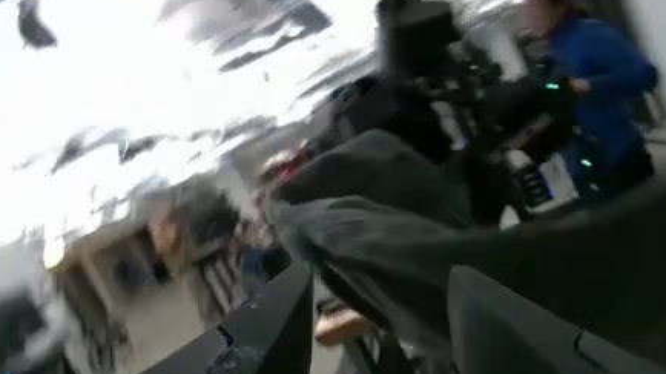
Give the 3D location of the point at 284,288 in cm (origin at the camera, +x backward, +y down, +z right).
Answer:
(-8.9, 1.8, -0.9)

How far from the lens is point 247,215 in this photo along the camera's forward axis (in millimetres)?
5050

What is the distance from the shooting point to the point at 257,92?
5.018 m

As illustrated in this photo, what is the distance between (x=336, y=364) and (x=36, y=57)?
10.844 feet

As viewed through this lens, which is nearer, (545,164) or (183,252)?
(545,164)

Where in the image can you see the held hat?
(370, 221)

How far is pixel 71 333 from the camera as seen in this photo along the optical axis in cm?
405.8

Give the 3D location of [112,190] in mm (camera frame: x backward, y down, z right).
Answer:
(-4493, 38, -1979)

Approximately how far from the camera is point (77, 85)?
431.3cm

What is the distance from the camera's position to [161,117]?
4708 mm

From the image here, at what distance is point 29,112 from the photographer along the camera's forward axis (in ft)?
13.432

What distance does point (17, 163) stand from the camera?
4038 millimetres

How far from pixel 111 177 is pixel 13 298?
1256 millimetres

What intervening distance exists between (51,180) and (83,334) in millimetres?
1327

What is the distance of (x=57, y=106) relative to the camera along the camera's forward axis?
166.21 inches

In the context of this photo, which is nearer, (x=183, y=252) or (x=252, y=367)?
(x=252, y=367)

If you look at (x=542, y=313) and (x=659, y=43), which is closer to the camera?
(x=542, y=313)

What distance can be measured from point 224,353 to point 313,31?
5.166 meters
